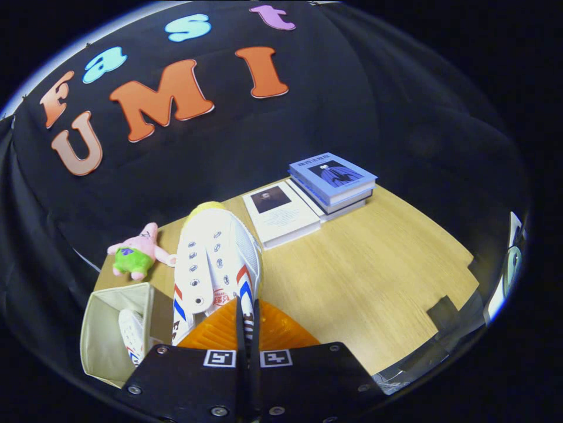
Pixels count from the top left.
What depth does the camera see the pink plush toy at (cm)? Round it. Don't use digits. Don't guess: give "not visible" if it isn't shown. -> forty-three centimetres
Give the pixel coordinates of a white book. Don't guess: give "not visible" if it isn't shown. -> (281, 214)
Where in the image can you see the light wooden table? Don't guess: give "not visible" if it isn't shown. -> (372, 264)
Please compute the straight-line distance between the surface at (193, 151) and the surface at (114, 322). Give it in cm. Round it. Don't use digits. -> seventy centimetres
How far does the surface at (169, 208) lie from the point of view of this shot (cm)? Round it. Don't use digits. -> seventy-five centimetres
